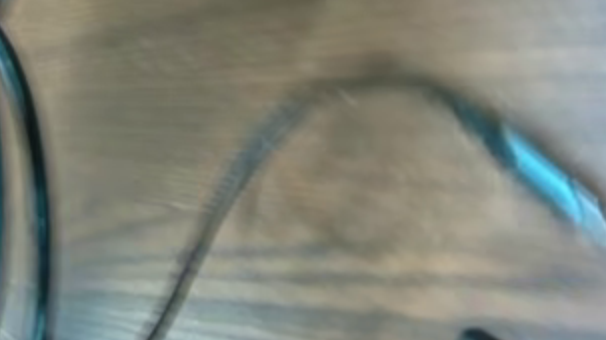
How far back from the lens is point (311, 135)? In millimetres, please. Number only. 235
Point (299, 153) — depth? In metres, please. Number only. 0.240
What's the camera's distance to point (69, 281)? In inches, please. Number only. 15.5
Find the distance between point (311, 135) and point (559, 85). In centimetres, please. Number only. 8.7
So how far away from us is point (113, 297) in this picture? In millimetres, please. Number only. 353
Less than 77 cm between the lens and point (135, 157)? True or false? true
